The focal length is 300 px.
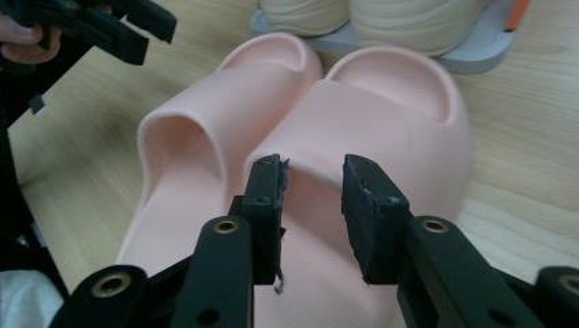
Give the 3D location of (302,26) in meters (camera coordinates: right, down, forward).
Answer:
(0.012, -0.117, 0.254)

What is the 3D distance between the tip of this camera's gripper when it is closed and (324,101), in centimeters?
6.8

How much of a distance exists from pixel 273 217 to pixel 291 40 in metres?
0.194

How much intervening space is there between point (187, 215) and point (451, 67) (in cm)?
21.5

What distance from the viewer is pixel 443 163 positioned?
15.1 cm

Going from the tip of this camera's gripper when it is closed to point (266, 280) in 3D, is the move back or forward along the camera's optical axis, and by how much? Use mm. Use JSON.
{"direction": "back", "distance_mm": 34}

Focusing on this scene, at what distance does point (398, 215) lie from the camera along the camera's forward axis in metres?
0.074

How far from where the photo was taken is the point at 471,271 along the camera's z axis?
0.057 meters

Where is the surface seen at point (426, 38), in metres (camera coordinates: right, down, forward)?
(0.091, -0.082, 0.194)

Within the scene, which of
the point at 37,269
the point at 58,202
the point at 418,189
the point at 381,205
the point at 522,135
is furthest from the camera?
the point at 58,202

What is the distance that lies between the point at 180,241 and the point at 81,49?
453mm

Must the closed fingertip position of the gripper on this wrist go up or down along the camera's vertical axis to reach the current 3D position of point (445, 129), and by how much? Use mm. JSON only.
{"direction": "up", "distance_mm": 25}

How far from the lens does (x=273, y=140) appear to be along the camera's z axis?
14.5 centimetres

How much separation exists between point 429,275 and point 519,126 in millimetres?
172

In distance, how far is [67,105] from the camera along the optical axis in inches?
15.86

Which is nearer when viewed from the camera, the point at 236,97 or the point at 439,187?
the point at 439,187

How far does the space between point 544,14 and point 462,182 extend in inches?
6.03

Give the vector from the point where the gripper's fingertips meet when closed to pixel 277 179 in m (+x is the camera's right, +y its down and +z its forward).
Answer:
(-0.012, -0.002, -0.021)

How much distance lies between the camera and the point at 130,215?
263 mm

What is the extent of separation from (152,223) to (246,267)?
176mm

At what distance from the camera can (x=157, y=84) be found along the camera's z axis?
348 mm

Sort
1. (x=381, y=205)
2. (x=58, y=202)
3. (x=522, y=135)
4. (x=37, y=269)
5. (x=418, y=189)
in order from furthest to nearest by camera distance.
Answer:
(x=58, y=202) > (x=37, y=269) > (x=522, y=135) > (x=418, y=189) > (x=381, y=205)

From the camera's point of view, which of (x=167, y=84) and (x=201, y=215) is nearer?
(x=201, y=215)

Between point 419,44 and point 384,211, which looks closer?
point 384,211

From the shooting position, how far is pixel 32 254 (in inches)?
11.47

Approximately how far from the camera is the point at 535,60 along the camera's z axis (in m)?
0.198

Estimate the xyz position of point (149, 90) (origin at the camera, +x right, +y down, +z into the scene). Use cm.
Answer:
(-16.4, -8.6, 34.8)
